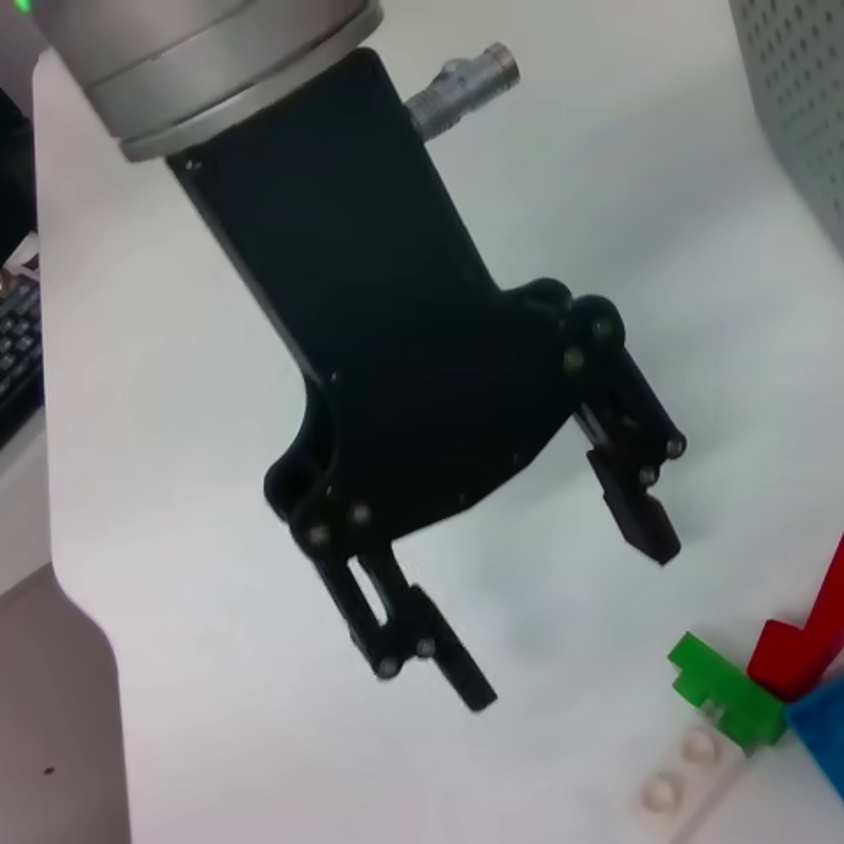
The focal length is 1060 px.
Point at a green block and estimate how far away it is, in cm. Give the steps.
Location: (753, 716)
Edge pixels: (674, 650), (778, 740)
Apparent size = √((778 - 674)² + (740 - 650)²) = 138 px
True size ≈ 3.5 cm
Distance = focal length · true size / apparent size = 1060 · 3.5 / 138 = 26.9 cm
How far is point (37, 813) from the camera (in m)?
0.885
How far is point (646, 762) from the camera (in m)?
0.285
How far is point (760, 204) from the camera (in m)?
0.376
